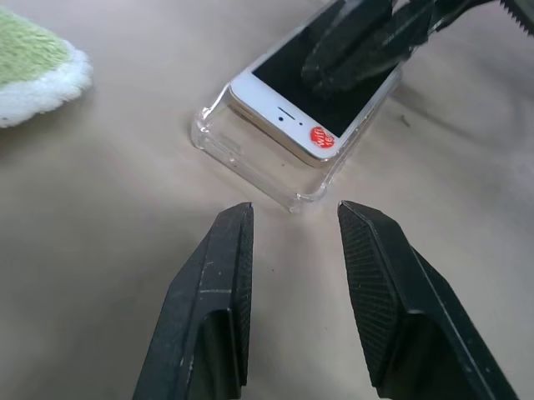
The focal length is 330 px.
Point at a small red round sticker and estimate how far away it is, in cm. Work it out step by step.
Position in the image: (321, 139)
Endpoints: (311, 130), (330, 146)
Size in the image = sqrt((330 - 311)^2 + (146 - 130)^2) = 25 px
True size: about 1.0 cm
Distance = focal length * true size / size in the image = 330 * 1.0 / 25 = 13.2 cm
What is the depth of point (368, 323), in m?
0.07
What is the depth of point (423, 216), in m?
0.14
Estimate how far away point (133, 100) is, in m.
0.13
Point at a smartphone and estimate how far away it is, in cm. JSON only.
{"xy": [314, 125], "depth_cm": 14.0}
